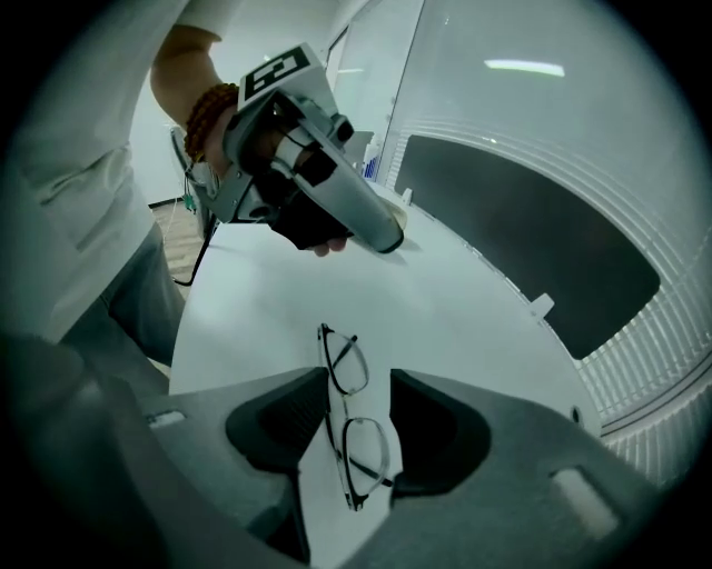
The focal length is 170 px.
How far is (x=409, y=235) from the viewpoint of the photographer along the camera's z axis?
38.2cm

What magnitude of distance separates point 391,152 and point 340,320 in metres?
0.778

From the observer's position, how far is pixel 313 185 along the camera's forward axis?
8.9 cm

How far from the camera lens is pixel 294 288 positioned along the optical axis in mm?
203

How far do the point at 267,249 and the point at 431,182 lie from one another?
1.712 ft

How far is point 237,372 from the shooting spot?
4.82 inches

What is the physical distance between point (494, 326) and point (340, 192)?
292mm

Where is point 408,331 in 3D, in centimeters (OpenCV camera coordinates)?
(6.2, 5.7, 19.1)

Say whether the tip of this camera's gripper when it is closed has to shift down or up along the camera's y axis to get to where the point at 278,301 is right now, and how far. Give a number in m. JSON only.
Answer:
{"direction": "up", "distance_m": 0.033}

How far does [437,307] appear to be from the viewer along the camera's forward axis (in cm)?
22.8

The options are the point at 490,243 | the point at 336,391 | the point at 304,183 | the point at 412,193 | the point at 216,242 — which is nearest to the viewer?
the point at 304,183

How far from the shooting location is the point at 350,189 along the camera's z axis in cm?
9.0

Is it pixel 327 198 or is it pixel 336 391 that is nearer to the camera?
pixel 327 198

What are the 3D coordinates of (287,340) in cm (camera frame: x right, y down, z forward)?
(-6.9, 5.6, 15.6)

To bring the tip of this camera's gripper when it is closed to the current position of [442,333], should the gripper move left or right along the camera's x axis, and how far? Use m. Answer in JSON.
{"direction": "right", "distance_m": 0.117}

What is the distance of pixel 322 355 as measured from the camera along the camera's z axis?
15.3 centimetres

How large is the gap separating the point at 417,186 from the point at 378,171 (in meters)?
0.293

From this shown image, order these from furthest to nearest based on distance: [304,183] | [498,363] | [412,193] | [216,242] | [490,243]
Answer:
[412,193] > [490,243] > [216,242] > [498,363] > [304,183]

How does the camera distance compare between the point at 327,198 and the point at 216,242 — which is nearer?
the point at 327,198

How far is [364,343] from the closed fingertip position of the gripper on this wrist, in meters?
0.066

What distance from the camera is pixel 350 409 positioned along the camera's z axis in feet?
0.406

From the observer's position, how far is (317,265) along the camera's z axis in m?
0.243

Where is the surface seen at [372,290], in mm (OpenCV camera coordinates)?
(21, 9, 227)

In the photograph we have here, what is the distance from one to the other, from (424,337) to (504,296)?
0.251 meters

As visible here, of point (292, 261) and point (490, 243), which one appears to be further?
point (490, 243)

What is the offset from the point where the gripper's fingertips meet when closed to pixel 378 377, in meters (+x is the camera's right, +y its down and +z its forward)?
(0.028, 0.036, 0.041)

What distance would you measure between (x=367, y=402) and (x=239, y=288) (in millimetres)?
194
